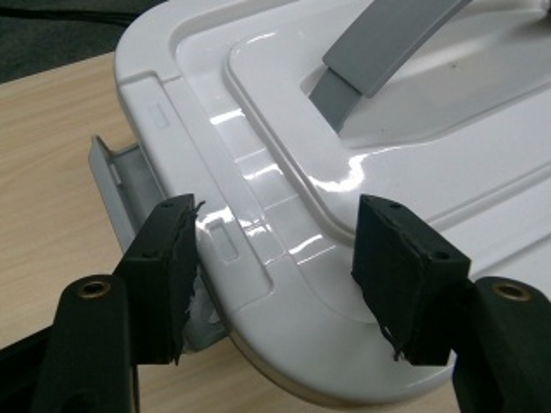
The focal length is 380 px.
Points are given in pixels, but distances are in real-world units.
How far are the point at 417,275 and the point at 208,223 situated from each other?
5.7 cm

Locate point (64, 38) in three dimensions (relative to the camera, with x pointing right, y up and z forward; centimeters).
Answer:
(-75.1, 59.8, 127.4)

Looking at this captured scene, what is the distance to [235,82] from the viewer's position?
0.561 ft

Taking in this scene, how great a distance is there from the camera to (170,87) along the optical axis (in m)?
0.157

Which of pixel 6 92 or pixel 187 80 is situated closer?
pixel 187 80

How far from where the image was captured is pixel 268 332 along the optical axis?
91 mm

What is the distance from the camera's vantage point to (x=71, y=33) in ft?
4.233

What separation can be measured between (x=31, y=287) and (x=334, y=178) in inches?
8.04

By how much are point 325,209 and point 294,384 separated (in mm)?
58

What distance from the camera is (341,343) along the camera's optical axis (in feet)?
0.299

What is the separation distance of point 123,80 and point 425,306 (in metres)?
0.144

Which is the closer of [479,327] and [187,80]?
[479,327]

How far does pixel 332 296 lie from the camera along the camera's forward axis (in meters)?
0.102

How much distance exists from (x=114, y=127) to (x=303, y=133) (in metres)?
0.198

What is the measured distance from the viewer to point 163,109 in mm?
146

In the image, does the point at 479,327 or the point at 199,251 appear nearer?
the point at 479,327

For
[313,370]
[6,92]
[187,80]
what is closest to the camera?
[313,370]

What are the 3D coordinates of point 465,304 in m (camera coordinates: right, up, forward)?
(0.036, -0.019, 0.073)

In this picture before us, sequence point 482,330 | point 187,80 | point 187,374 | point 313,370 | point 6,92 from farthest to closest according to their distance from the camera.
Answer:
point 6,92, point 187,374, point 187,80, point 313,370, point 482,330

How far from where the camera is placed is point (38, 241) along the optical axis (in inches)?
9.42

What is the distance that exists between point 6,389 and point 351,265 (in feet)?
0.287

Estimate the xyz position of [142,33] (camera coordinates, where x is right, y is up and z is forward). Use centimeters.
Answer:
(-6.3, 8.2, 17.3)

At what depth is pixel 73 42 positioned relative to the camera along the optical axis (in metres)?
1.268
